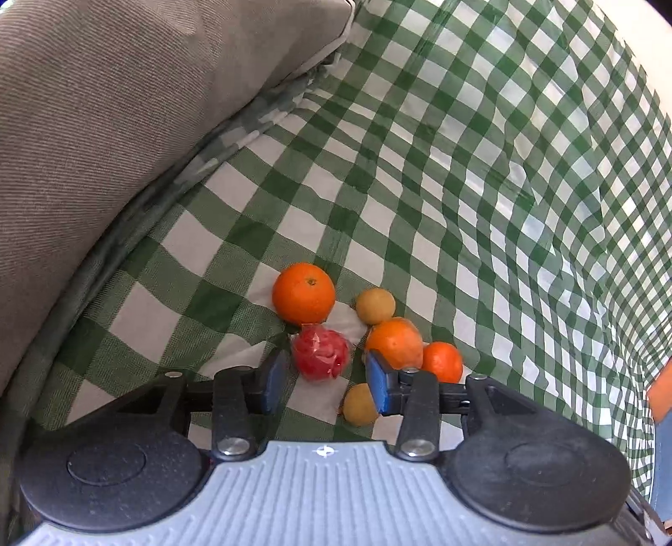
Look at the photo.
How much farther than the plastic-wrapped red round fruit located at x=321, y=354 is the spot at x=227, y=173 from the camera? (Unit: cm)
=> Something like 4 centimeters.
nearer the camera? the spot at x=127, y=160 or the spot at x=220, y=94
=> The closer one is the spot at x=127, y=160.
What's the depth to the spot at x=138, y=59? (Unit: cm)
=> Looks like 8 centimeters.
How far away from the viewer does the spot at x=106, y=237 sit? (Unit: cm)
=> Depth: 13 centimeters.
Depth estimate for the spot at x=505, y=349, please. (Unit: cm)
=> About 29 centimeters.
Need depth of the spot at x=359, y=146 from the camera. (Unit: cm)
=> Approximately 32 centimeters.
